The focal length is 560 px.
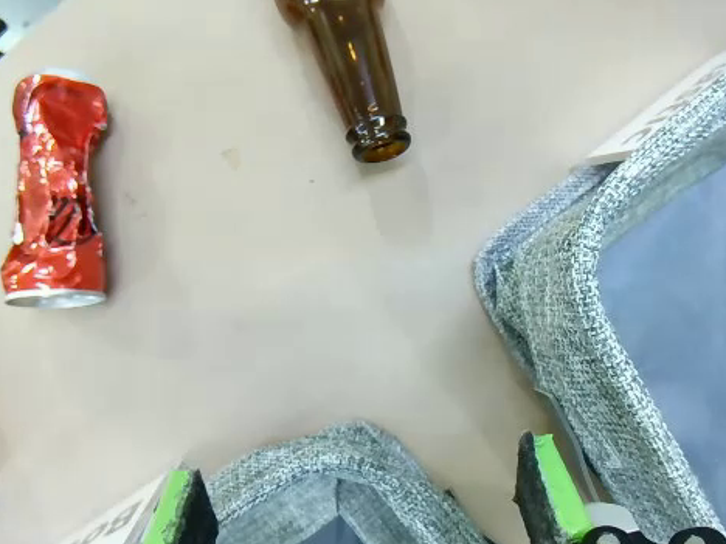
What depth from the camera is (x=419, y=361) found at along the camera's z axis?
24.7 centimetres

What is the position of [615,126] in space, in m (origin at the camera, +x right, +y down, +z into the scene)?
(0.125, -0.074, 0.255)

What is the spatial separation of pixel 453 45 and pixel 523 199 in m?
0.088

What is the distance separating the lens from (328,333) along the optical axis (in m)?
0.253

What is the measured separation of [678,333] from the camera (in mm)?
230

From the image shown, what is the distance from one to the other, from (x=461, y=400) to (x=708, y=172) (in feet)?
0.541

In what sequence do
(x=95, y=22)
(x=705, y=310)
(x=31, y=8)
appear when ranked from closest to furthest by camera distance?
(x=705, y=310)
(x=95, y=22)
(x=31, y=8)

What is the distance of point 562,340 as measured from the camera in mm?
144

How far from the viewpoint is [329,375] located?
25.0 cm

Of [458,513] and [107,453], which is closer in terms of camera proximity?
[458,513]

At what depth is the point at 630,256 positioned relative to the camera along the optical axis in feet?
0.780

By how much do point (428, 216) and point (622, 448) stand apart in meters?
0.145

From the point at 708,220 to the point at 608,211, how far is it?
148 millimetres

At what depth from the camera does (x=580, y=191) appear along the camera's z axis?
24.3 cm

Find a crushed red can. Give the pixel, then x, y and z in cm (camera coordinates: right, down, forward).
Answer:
(56, 194), at (-14.5, -3.9, 24.0)

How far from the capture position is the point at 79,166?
0.251 m

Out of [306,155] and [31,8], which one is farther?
[31,8]

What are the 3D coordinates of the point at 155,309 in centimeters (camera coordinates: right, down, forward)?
(-10.2, 1.7, 26.5)
